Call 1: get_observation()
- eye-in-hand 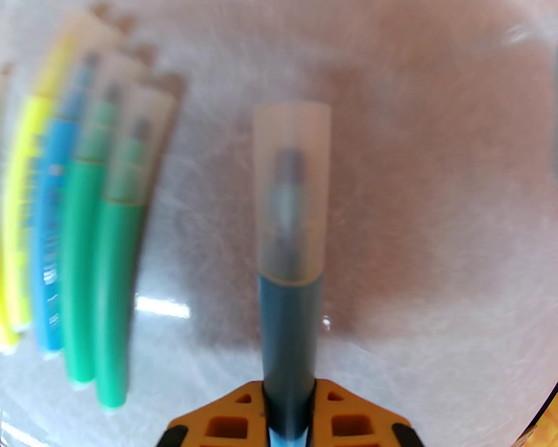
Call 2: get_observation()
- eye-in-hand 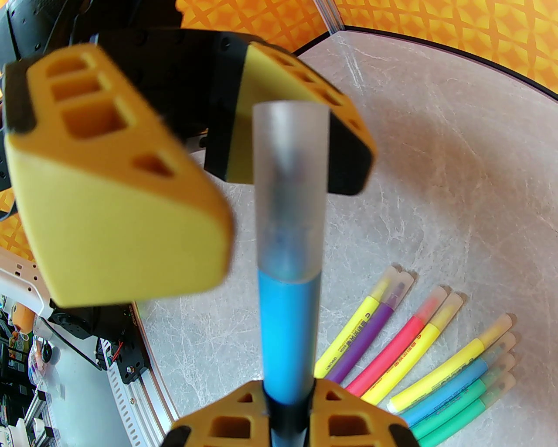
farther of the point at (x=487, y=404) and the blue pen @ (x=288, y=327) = The point at (x=487, y=404).
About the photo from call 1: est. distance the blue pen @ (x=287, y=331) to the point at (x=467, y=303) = 10.9 cm.
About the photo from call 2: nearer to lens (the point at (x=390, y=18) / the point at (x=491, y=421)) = The point at (x=491, y=421).
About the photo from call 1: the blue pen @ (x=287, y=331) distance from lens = 6.2 cm.
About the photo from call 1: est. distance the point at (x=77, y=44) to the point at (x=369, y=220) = 13.3 cm.
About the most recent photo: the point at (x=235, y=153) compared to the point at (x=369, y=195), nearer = The point at (x=235, y=153).
